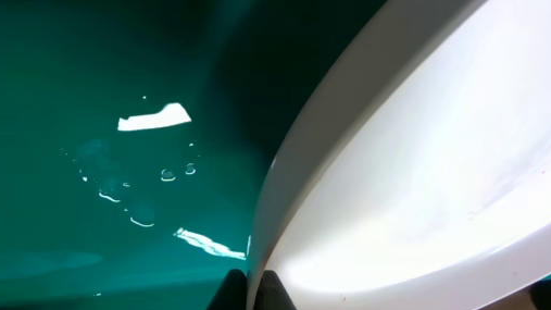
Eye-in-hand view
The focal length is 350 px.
From the lens, the point at column 70, row 47 is about 8.1 centimetres away.
The estimated depth of the point at column 64, row 209 from the camera is 11.1 centimetres.
Along the camera's viewing axis, the point at column 305, row 246 is 12.9 centimetres out.
